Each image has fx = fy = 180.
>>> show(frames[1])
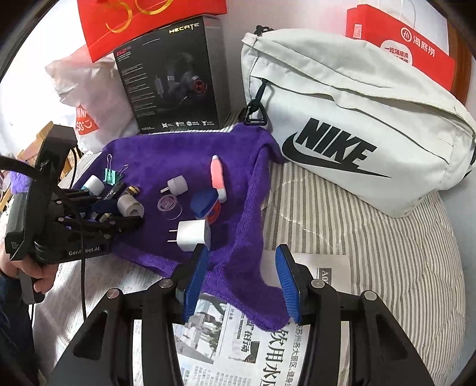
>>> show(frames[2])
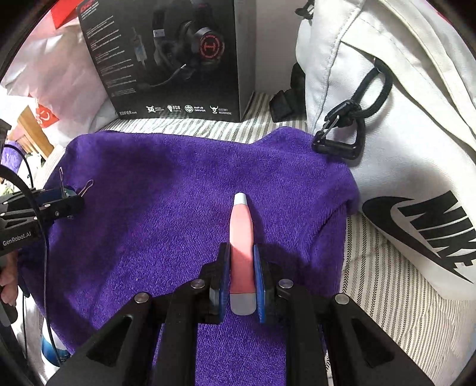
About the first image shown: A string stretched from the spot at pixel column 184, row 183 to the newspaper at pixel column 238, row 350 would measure 200 millimetres.
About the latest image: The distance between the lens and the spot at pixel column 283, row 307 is 66 millimetres.
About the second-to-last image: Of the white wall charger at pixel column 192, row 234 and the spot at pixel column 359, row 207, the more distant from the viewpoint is the spot at pixel column 359, row 207.
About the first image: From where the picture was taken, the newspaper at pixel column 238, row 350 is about 121 millimetres away.
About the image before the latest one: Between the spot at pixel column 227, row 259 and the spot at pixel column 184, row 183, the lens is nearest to the spot at pixel column 227, row 259.
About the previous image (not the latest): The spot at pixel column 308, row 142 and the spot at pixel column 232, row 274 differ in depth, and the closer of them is the spot at pixel column 232, row 274.
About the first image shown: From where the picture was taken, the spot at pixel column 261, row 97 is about 206 millimetres away.
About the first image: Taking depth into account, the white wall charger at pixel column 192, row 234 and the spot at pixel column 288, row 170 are 166 millimetres apart.
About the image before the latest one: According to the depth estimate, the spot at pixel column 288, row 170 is 258 millimetres from the camera.
